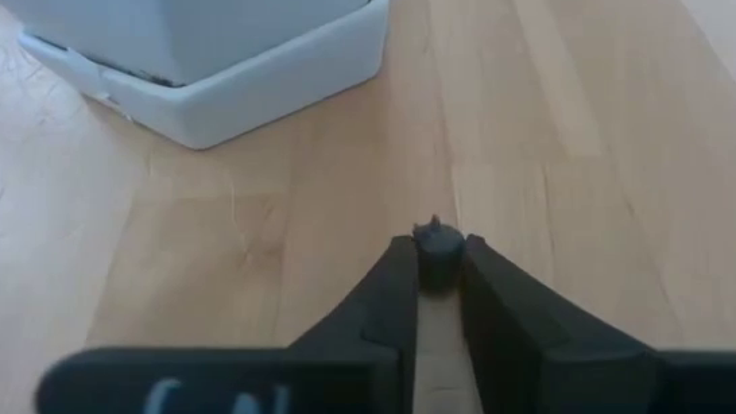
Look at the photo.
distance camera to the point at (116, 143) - 143 mm
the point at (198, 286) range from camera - 115 mm
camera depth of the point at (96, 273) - 119 mm
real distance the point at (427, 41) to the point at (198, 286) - 109 mm
